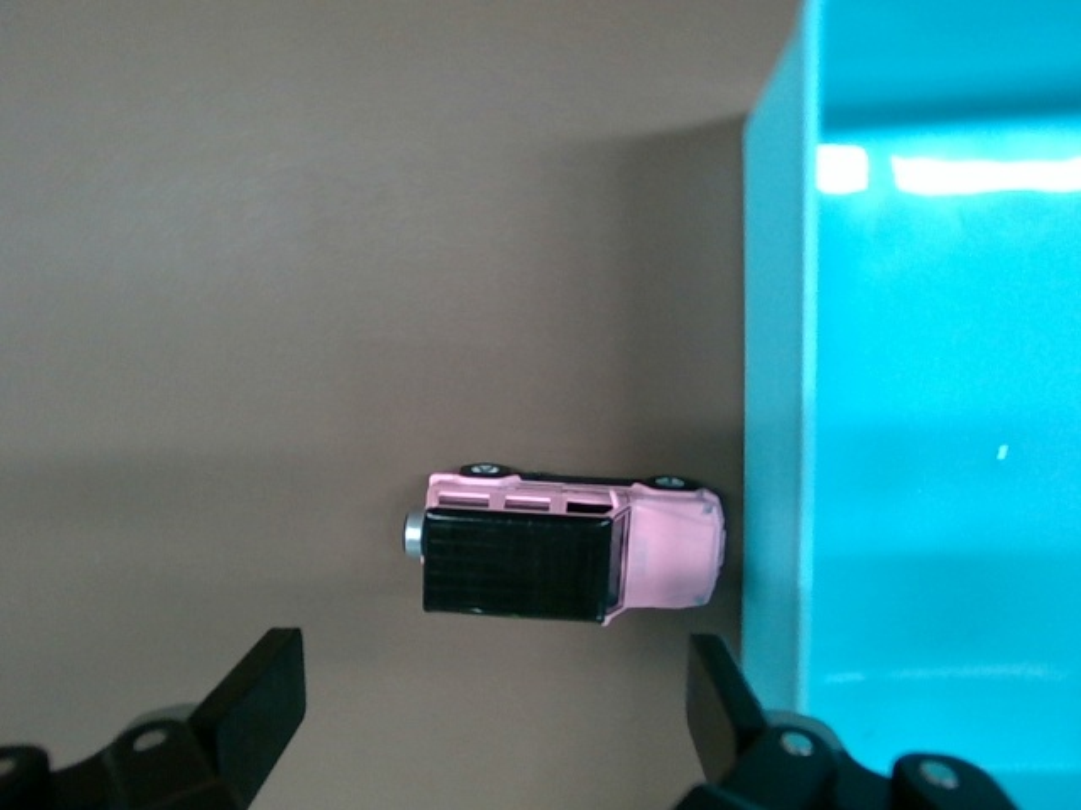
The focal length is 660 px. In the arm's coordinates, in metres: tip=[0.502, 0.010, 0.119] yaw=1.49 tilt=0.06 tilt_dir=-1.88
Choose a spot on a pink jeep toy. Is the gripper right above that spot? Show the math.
Pink jeep toy: pixel (509, 544)
Spot straight below the gripper: (521, 562)
Gap right in the image ≈ -0.004 m
Gap up in the image ≈ 0.007 m
Image right, in the arm's axes = (cos(yaw), sin(yaw)) = (cos(1.49), sin(1.49)) = (0.081, 0.997)
Image up, in the arm's axes = (-sin(yaw), cos(yaw)) = (-0.997, 0.081)
Move = gap right * image right + gap up * image up = -0.004 * (0.081, 0.997) + 0.007 * (-0.997, 0.081) = (-0.007, -0.003) m
New position = tip + move = (0.502, 0.010) + (-0.007, -0.003) = (0.495, 0.007) m
Distance to move = sqrt((-0.007)^2 + (-0.003)^2) = 0.008 m
Lined up (within 0.02 m)? 0.008 < 0.02, so yes
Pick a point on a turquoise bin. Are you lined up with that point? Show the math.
Turquoise bin: pixel (914, 144)
Spot straight below the gripper: (521, 562)
Gap right in the image ≈ 0.147 m
Gap up in the image ≈ 0.148 m
Image right, in the arm's axes = (cos(yaw), sin(yaw)) = (cos(1.49), sin(1.49)) = (0.081, 0.997)
Image up, in the arm's axes = (-sin(yaw), cos(yaw)) = (-0.997, 0.081)
Move = gap right * image right + gap up * image up = 0.147 * (0.081, 0.997) + 0.148 * (-0.997, 0.081) = (-0.136, 0.159) m
New position = tip + move = (0.502, 0.010) + (-0.136, 0.159) = (0.366, 0.169) m
Distance to move = sqrt((-0.136)^2 + 0.159^2) = 0.209 m
Lined up (within 0.02 m)? 0.209 >= 0.02, so no
